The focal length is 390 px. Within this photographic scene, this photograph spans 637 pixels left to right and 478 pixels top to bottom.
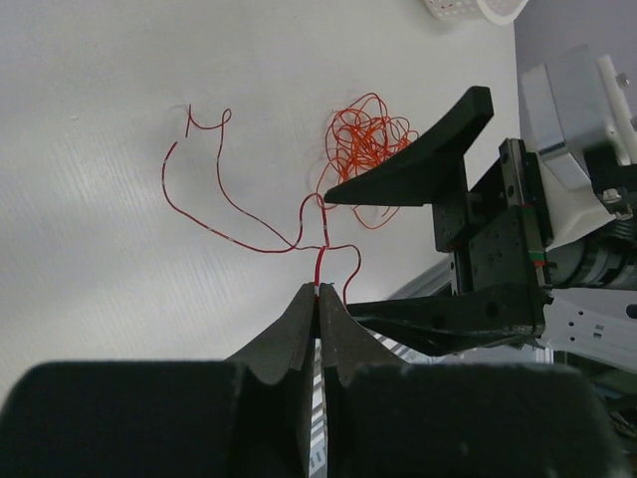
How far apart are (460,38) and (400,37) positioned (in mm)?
132

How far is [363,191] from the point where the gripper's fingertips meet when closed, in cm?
12.2

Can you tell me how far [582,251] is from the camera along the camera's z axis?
19.8cm

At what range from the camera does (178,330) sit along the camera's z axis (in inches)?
14.86

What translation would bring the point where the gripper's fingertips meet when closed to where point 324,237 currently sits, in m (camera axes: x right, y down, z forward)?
(0.022, -0.031, 0.312)

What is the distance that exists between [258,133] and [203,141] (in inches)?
2.29

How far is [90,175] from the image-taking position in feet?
1.035

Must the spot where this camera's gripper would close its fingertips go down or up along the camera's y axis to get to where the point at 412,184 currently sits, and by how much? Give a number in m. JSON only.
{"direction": "up", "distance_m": 0.058}

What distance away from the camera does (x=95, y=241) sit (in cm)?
32.5

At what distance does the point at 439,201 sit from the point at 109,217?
0.265 m

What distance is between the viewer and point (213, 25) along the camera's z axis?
1.153 ft

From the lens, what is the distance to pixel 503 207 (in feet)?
0.700

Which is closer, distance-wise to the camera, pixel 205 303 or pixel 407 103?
pixel 205 303

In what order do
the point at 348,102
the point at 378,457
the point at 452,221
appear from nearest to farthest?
the point at 378,457
the point at 452,221
the point at 348,102

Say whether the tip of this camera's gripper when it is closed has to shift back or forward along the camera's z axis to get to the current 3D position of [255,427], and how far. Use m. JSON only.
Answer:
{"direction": "back", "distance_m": 0.110}

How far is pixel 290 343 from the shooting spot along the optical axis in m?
0.087

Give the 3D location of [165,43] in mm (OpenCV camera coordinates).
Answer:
(-121, -178, 331)

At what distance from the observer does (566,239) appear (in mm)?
174

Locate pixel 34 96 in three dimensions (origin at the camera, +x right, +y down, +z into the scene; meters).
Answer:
(-0.201, -0.114, 0.287)

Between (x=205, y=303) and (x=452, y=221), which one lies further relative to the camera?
(x=205, y=303)

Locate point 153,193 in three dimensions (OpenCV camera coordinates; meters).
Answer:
(-0.136, -0.050, 0.345)

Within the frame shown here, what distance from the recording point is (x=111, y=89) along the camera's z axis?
0.315 m

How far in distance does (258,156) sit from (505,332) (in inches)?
11.77

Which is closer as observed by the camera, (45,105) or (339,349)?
(339,349)

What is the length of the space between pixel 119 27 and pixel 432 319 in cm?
32.4

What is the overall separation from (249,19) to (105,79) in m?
0.148

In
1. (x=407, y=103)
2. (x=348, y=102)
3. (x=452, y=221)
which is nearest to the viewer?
(x=452, y=221)
